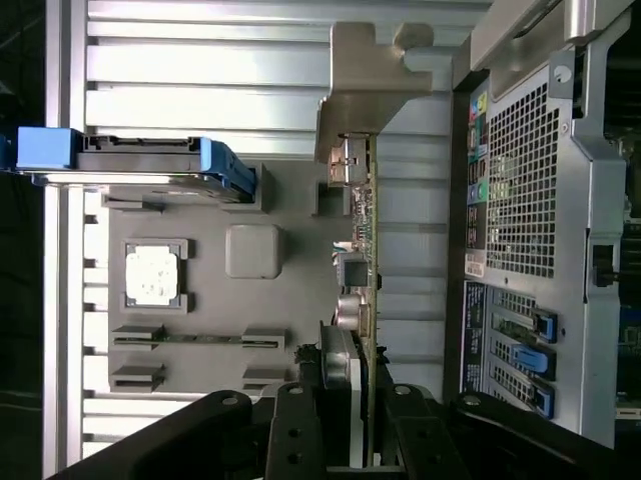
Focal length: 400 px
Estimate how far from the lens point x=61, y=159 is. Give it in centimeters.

19.3 centimeters

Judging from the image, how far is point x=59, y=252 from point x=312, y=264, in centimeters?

23.0 centimeters

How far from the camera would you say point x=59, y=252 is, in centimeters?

35.4 centimeters

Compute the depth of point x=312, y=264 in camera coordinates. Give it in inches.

13.8 inches

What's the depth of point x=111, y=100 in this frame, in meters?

0.354 meters

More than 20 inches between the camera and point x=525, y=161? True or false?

false

